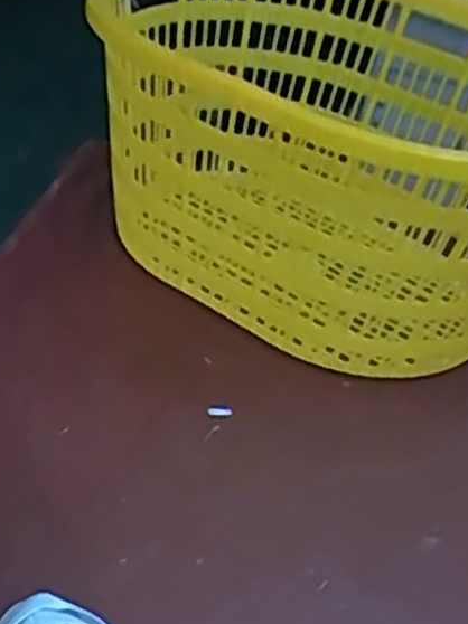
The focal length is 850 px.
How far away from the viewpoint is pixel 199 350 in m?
0.98

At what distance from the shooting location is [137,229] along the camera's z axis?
1082mm

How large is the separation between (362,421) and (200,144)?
0.34 m

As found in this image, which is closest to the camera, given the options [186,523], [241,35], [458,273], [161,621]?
[161,621]

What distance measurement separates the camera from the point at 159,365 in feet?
3.17

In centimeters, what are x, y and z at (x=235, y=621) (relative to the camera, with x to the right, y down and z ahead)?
(0.3, 25.7, 68.1)

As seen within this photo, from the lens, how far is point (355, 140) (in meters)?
0.78

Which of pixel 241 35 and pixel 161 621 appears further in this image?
pixel 241 35

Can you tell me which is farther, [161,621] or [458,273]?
[458,273]

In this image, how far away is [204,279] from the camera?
1042 mm

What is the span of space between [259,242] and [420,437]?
270 mm

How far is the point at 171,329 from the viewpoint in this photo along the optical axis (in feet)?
3.37

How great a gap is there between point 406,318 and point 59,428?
0.39 meters

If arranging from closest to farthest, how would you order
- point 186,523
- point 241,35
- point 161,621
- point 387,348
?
point 161,621 → point 186,523 → point 387,348 → point 241,35

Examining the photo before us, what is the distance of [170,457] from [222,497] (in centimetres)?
7.3

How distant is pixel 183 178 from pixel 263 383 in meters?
0.24

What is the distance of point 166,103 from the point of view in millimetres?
932

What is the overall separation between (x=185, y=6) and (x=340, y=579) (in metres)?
0.80

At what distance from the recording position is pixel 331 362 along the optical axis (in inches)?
38.57

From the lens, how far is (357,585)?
0.75m

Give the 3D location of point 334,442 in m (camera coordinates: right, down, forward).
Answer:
(0.105, 0.139, 0.904)

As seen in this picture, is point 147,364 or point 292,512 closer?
point 292,512

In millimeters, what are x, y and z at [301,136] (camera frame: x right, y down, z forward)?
(58, -152, 819)
